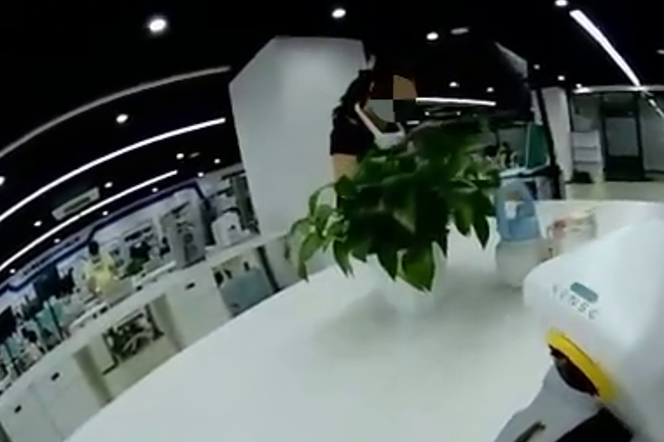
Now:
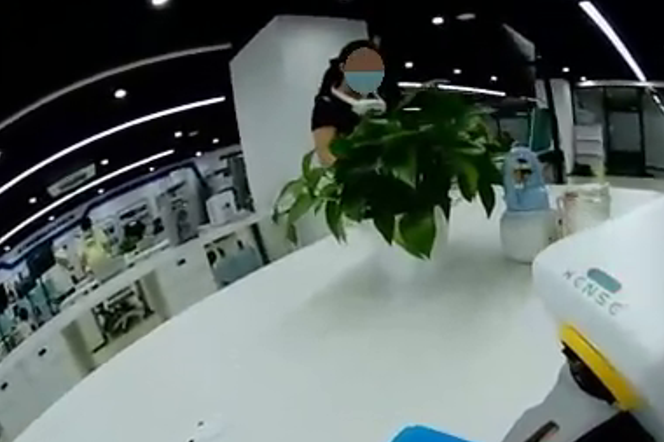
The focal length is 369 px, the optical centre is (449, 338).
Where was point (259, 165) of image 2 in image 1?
[262, 186]
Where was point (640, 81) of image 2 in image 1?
[635, 85]
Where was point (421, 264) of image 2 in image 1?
[423, 296]
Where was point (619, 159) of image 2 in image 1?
[617, 164]
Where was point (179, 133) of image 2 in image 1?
[181, 155]
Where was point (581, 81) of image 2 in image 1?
[576, 88]
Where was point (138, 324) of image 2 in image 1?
[148, 345]
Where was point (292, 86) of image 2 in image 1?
[291, 105]
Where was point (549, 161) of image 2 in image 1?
[547, 175]
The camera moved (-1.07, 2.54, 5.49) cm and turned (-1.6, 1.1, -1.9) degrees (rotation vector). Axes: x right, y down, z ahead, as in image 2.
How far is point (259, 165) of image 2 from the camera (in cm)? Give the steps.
Same point in image 1: (262, 186)
Lens distortion: too large to triangulate
Depth: about 274.9 cm
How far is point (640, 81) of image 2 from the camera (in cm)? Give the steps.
Same point in image 1: (635, 85)
Lens distortion: too large to triangulate
Depth: about 414.5 cm
